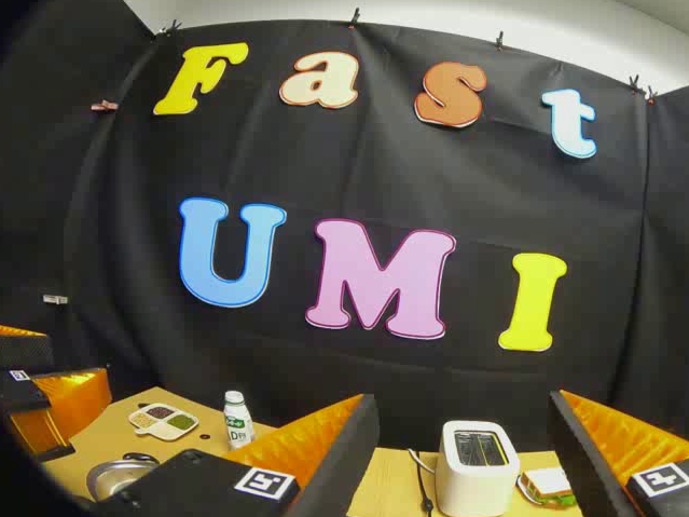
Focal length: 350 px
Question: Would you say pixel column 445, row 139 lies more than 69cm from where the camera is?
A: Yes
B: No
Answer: A

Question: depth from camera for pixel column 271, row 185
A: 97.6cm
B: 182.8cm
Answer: A

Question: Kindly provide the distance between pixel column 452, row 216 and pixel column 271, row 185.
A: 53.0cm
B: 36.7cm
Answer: A

